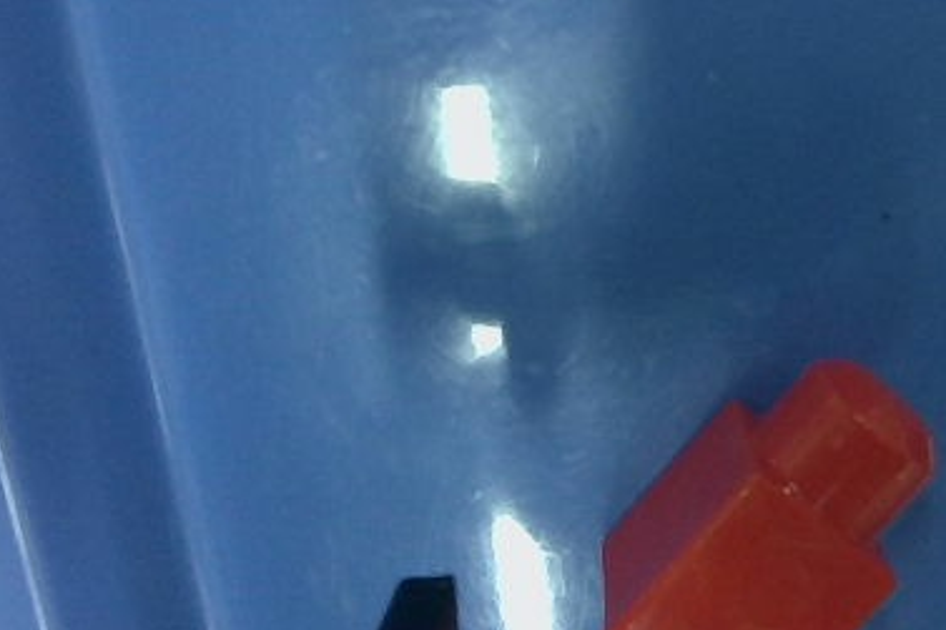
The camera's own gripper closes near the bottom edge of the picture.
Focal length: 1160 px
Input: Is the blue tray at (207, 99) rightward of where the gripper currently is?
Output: no
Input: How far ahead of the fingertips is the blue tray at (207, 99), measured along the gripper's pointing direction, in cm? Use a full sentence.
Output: Along the gripper's pointing direction, the blue tray at (207, 99) lies ahead of the fingertips by 4.4 centimetres.
